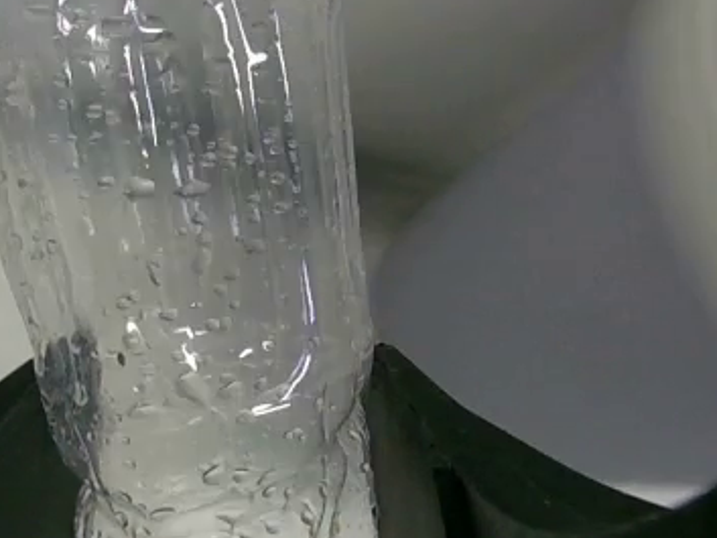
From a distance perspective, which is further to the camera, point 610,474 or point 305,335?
point 610,474

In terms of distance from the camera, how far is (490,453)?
0.09 m

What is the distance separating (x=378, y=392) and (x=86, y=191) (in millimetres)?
56

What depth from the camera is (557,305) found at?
1.171 feet

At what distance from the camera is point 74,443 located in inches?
4.84

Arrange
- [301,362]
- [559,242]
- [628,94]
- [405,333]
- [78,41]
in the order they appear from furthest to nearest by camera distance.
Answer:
[405,333]
[559,242]
[628,94]
[301,362]
[78,41]

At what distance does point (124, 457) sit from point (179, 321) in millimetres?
25

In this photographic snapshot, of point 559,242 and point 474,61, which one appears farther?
point 474,61

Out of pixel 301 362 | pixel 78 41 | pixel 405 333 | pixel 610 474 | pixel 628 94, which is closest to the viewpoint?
pixel 78 41

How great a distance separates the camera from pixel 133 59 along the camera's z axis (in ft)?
0.39

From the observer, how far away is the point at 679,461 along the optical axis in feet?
1.20

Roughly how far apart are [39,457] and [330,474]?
5.4 cm

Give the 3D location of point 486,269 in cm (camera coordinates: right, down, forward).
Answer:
(6.1, 0.0, 39.8)

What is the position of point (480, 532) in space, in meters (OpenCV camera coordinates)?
(0.010, 0.022, 0.069)

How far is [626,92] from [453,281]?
0.14 metres

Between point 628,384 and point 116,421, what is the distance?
265mm

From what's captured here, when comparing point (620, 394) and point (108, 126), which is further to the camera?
point (620, 394)

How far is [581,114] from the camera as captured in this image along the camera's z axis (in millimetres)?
352

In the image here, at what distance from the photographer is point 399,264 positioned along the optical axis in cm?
48.1

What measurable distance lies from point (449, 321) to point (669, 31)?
0.19 meters

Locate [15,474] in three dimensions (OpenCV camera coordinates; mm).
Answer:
(-43, 26, 96)

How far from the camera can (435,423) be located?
4.02 inches

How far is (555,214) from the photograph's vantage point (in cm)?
35.2
